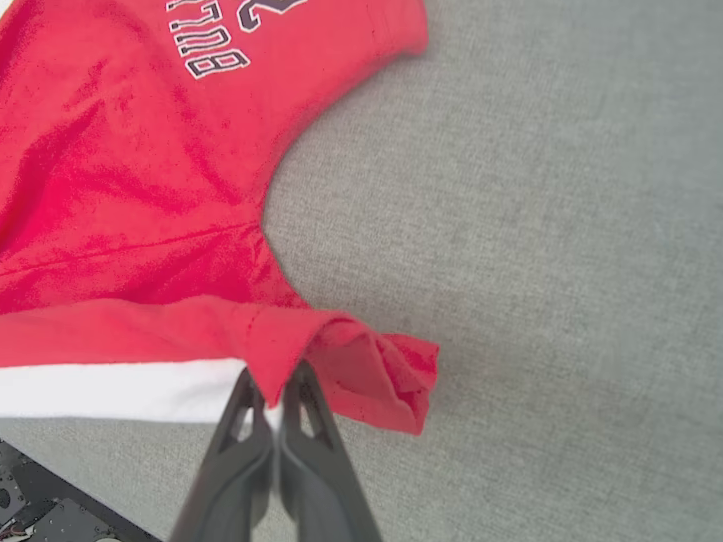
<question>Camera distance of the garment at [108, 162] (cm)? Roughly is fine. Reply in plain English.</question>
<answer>Approximately 23 centimetres.</answer>
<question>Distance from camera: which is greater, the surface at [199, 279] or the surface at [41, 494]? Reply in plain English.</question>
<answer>The surface at [41, 494] is further away.</answer>
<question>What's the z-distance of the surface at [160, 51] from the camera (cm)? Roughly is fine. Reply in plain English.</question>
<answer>Around 22 centimetres.</answer>
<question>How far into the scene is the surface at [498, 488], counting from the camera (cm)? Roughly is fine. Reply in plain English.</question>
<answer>Approximately 19 centimetres.</answer>
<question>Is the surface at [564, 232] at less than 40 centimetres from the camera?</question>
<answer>yes</answer>
